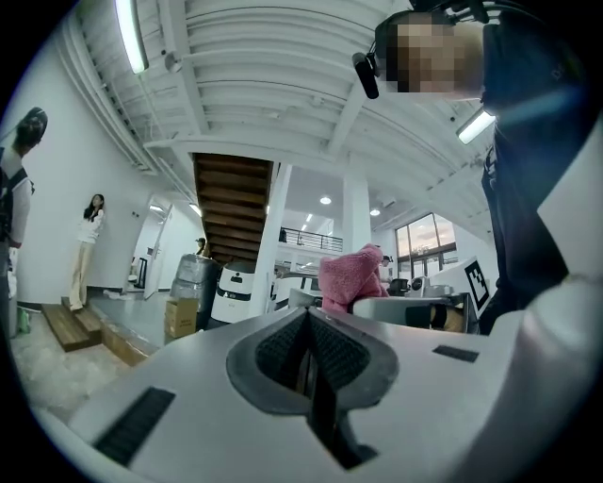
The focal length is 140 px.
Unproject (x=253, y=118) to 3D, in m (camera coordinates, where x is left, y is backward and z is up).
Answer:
(0.620, -1.373, 1.458)

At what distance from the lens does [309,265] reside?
7443mm

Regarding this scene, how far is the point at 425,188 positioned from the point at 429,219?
4.953 meters

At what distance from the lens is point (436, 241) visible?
16.023ft

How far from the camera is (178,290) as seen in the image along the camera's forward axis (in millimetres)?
1681

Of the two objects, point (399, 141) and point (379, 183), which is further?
point (379, 183)

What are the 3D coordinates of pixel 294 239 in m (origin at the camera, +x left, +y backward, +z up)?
(0.583, -7.864, -0.051)

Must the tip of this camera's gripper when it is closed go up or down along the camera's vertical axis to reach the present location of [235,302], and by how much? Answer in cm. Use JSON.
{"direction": "down", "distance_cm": 84.2}

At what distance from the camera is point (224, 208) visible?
2376 millimetres

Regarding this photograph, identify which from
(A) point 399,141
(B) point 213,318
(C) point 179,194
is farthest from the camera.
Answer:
(C) point 179,194

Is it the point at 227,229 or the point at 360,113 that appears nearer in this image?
the point at 360,113

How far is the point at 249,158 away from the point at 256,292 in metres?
1.873

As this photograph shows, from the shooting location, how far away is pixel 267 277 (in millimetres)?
1542

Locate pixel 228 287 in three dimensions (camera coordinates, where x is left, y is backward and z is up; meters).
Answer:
(1.086, -1.822, -0.698)

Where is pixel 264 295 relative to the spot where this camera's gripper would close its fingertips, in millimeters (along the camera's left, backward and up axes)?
(438, -1303, -556)

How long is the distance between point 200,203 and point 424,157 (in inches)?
145.51

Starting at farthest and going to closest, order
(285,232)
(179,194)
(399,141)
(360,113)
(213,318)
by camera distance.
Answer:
(285,232) > (179,194) > (213,318) > (399,141) > (360,113)

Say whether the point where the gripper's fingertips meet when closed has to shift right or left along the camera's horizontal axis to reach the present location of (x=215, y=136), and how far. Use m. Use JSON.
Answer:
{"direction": "left", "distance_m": 1.134}

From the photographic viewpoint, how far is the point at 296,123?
4.703 feet

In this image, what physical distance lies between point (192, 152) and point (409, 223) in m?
8.792

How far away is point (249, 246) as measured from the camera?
2.959 metres

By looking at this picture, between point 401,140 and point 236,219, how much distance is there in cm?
294.1

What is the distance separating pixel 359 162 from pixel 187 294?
10.330ft

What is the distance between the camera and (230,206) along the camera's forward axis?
2401 millimetres

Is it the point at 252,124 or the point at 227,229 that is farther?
the point at 227,229

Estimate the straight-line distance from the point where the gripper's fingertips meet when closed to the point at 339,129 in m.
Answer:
1.749

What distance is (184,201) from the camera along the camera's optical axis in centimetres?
293.6
